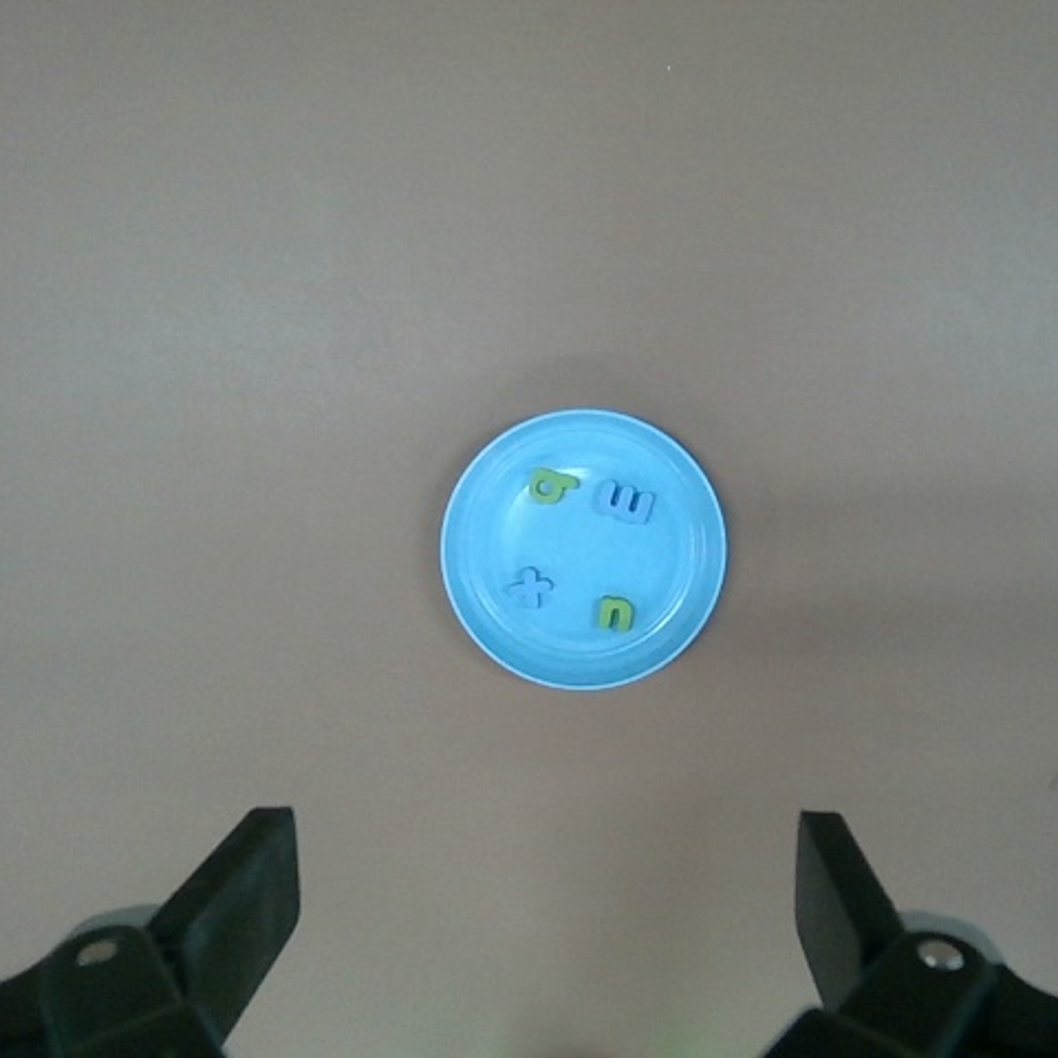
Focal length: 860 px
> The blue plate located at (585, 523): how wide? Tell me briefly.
Looks like 19.9 centimetres.
